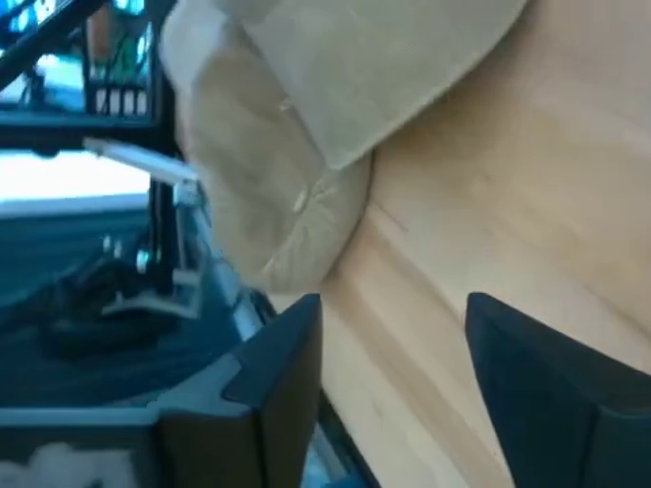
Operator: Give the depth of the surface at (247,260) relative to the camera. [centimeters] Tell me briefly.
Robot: The estimated depth of the surface at (247,260) from the camera is 28.8 centimeters.
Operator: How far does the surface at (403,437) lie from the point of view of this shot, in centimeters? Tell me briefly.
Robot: The surface at (403,437) sits 24.2 centimeters from the camera.
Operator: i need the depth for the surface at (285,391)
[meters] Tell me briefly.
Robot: The surface at (285,391) lies at roughly 0.069 meters from the camera.
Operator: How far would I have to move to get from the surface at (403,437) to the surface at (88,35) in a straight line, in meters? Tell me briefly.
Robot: The distance separating the surface at (403,437) and the surface at (88,35) is roughly 1.497 meters.
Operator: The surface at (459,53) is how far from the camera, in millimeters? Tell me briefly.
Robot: In this image, the depth of the surface at (459,53) is roughly 153 millimeters.
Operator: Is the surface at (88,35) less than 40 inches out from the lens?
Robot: No
